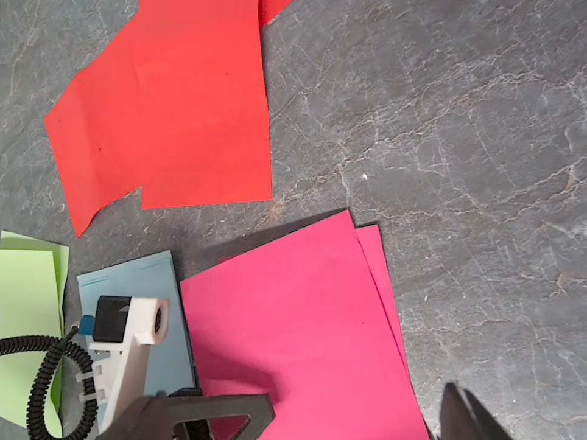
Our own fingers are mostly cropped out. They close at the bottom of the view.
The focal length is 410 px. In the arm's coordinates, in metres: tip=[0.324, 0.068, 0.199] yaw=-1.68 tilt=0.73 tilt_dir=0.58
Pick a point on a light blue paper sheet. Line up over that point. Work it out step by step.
Light blue paper sheet: at (126, 279)
Going straight down, the gripper lands at: (446, 304)
Offset right in the picture ≈ -0.304 m
Offset up in the picture ≈ -0.003 m
Picture right, in the arm's axes = (cos(yaw), sin(yaw)) = (cos(-1.68), sin(-1.68)) = (-0.109, -0.994)
Picture up, in the arm's axes = (-sin(yaw), cos(yaw)) = (0.994, -0.109)
Move = offset right × picture right + offset up × picture up = -0.304 × (-0.109, -0.994) + (-0.003) × (0.994, -0.109) = (0.030, 0.303) m
Goal = tip + move = (0.324, 0.068) + (0.030, 0.303) = (0.354, 0.371) m
Distance to move = √(0.030² + 0.303²) = 0.304 m
Already lined up (within 0.02 m)? 0.304 ≥ 0.02, so no
